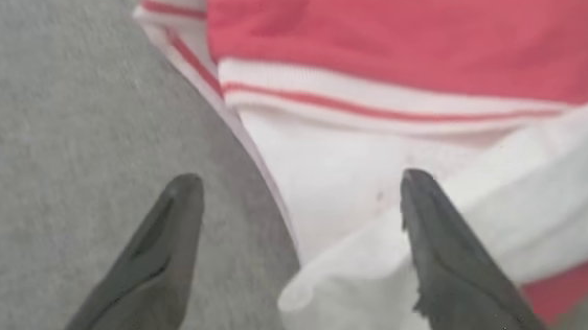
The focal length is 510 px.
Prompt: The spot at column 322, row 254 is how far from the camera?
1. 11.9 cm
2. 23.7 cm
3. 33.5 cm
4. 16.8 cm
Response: 1

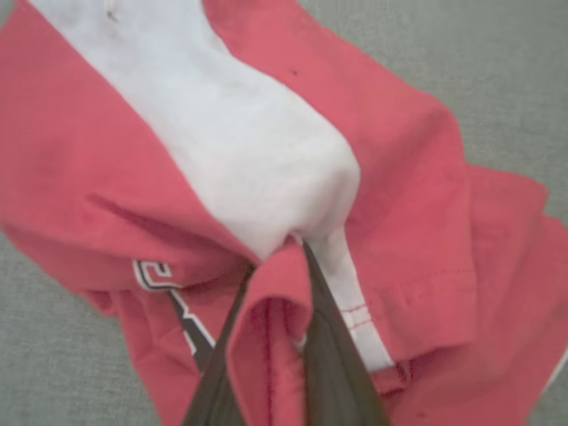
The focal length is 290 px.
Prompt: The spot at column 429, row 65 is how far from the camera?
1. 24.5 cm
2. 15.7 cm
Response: 2

